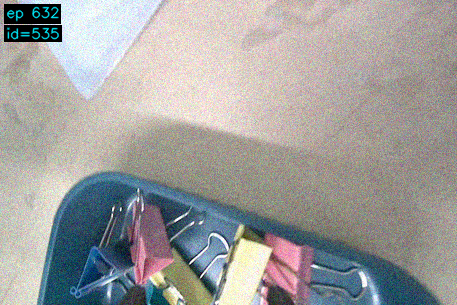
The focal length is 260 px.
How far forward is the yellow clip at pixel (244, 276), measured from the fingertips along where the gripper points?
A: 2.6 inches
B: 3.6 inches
A
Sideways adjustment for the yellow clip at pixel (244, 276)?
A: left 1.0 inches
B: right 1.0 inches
B
